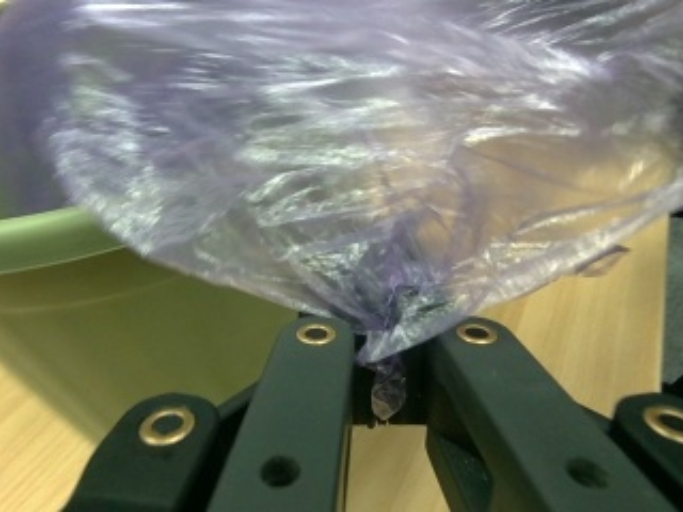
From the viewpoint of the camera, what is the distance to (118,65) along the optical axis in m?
0.127

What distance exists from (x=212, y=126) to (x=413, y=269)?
0.204ft

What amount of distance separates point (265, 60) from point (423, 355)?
0.093 meters

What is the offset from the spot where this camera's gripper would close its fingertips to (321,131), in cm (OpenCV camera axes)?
(-1.2, -3.2, 0.1)

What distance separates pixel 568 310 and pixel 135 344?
28.4cm

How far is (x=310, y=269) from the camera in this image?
9.3 centimetres

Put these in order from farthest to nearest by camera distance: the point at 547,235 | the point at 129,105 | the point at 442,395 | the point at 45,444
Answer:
1. the point at 45,444
2. the point at 129,105
3. the point at 547,235
4. the point at 442,395

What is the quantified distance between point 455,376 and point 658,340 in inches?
11.55

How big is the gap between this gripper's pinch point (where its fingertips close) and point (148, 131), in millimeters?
65

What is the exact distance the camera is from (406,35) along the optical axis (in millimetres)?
138

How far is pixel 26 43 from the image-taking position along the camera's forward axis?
0.133 meters

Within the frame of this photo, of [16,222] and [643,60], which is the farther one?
[643,60]

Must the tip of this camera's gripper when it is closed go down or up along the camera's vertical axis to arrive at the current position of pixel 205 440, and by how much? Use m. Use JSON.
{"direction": "down", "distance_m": 0.021}

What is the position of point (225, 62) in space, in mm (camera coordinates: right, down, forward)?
(-32, -54, 128)

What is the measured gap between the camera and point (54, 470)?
0.266 m

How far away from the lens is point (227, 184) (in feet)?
0.338

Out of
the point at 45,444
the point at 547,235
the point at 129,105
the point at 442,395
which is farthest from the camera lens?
the point at 45,444

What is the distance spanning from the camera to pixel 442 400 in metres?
0.077

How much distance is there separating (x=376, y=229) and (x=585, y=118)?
2.38 inches

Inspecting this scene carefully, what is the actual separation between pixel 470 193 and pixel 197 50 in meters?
0.086

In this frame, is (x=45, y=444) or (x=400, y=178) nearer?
(x=400, y=178)

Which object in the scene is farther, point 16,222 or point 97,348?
point 97,348

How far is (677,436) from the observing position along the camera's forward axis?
0.184 ft

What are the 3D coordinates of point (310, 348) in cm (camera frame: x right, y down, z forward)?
(-0.5, 1.5, 7.5)

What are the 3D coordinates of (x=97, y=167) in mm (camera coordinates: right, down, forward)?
(-57, -21, 106)

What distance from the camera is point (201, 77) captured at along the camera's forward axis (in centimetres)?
12.4

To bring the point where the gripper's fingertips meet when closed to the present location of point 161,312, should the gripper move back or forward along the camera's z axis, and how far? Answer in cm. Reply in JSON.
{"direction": "forward", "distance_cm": 3.0}
